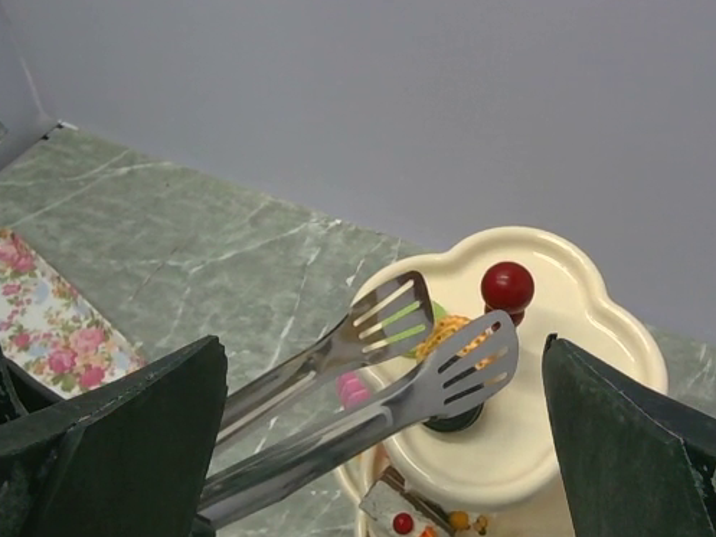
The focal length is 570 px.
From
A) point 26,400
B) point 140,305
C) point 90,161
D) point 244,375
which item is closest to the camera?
point 26,400

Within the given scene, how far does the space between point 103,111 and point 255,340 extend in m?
0.43

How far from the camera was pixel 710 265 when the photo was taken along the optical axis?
59.1 cm

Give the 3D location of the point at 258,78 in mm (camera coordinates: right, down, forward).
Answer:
(-115, -222, 675)

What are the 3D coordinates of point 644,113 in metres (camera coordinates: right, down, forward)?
(0.268, -0.146, 0.511)

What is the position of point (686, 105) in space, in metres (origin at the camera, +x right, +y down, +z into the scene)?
(0.298, -0.148, 0.491)

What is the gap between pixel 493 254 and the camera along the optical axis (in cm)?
40.6

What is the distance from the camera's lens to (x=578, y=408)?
115mm

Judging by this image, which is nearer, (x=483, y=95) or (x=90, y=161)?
(x=483, y=95)

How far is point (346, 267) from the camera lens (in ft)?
2.36

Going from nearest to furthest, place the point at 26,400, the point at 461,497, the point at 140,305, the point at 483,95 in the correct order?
the point at 26,400 < the point at 461,497 < the point at 483,95 < the point at 140,305

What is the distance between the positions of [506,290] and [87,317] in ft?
1.73

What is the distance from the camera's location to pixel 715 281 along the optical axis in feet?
1.97

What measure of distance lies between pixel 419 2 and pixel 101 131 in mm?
548

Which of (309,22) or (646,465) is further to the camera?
(309,22)

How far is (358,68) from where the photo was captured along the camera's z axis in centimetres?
61.1

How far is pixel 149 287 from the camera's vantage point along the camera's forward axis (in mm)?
692

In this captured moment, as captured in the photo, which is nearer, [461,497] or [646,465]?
[646,465]

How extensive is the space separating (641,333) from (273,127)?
519 millimetres

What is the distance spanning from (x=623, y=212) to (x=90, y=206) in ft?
2.17

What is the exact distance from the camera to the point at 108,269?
70.6 cm

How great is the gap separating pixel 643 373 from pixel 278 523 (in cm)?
35.8

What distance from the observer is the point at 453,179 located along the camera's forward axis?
65.8 centimetres
